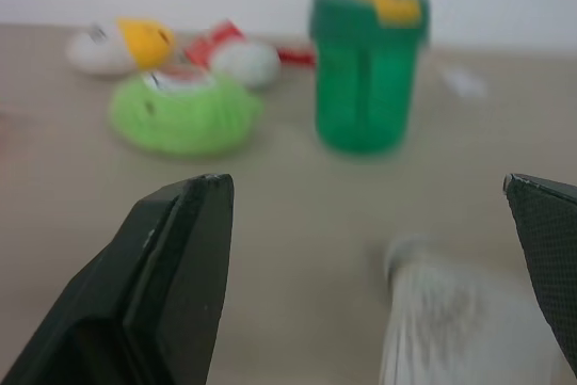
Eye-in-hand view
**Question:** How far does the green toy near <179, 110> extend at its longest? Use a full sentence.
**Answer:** In real life, the green toy near <179, 110> is about 10.1cm long.

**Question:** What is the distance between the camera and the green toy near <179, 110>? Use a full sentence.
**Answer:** The camera sees the green toy near <179, 110> at a depth of 28.0cm.

